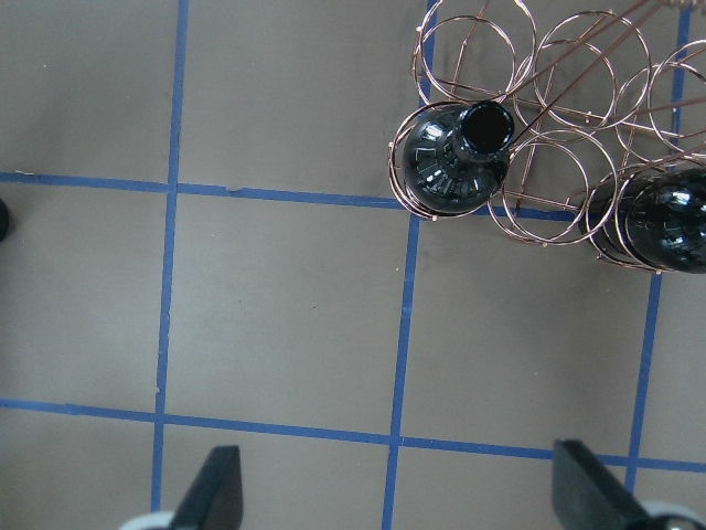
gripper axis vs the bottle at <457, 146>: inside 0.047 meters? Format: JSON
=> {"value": false}
